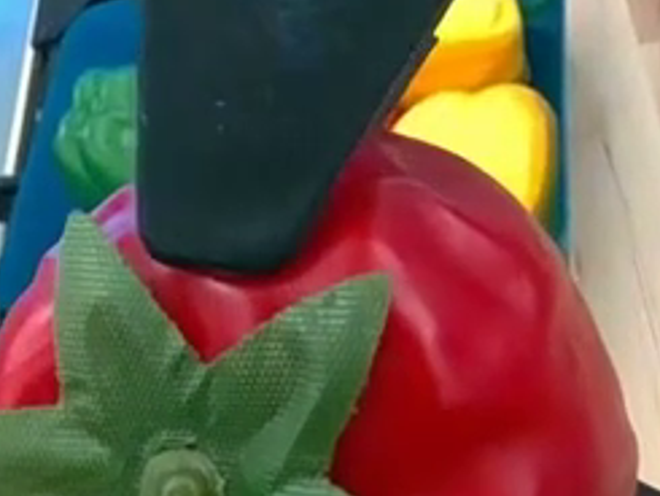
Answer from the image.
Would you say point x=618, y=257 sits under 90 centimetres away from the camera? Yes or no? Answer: Yes.
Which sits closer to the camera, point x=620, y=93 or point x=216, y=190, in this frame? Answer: Point x=216, y=190.
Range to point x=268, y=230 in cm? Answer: 7.2 centimetres.
